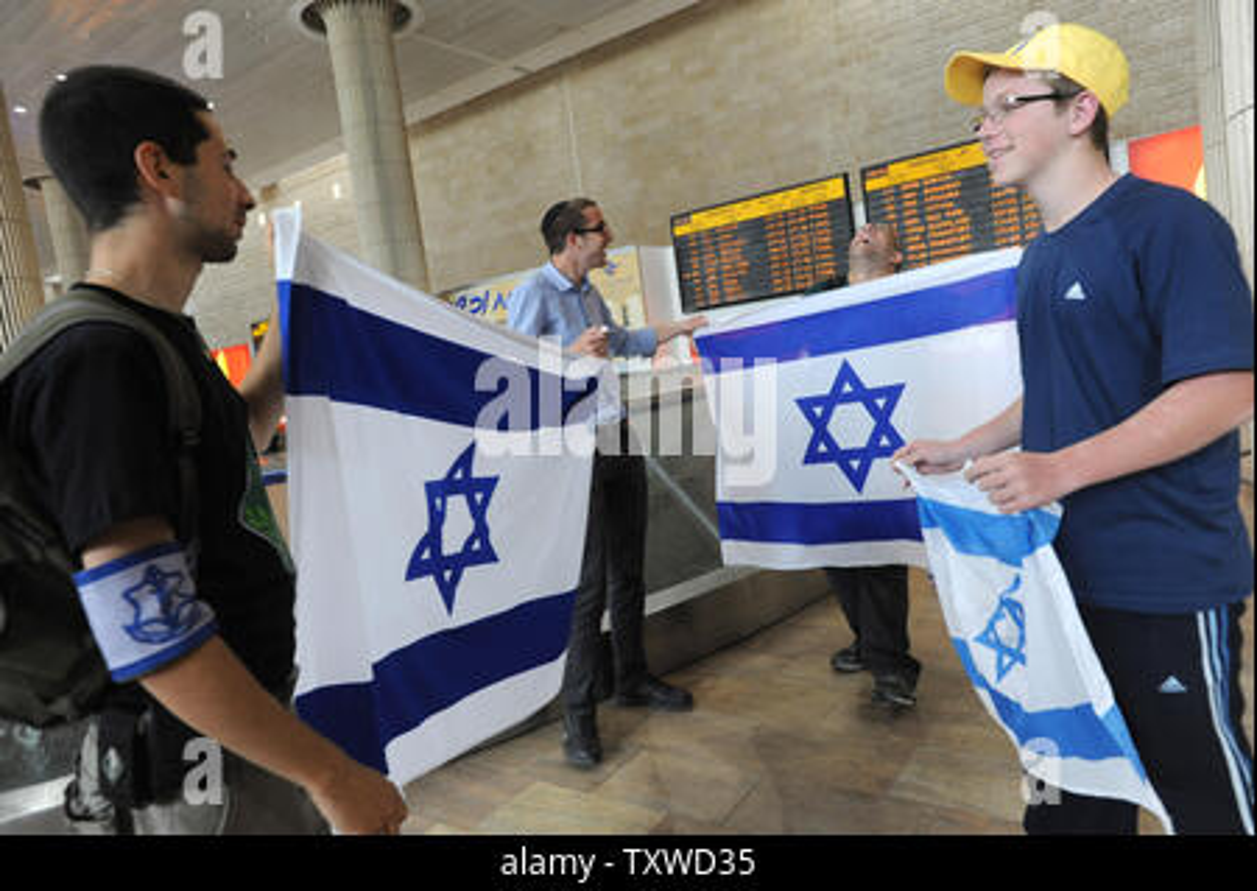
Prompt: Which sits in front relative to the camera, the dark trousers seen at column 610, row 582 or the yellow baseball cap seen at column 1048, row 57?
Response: The yellow baseball cap is closer.

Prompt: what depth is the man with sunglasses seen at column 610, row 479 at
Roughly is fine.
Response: Depth: 277 centimetres.

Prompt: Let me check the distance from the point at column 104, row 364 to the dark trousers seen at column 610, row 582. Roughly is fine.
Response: That's roughly 197 centimetres.

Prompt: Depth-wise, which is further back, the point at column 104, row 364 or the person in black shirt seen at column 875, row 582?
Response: The more distant is the person in black shirt seen at column 875, row 582.

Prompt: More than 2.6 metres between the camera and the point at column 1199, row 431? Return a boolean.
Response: false

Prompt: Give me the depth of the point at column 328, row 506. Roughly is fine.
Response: About 153 centimetres.

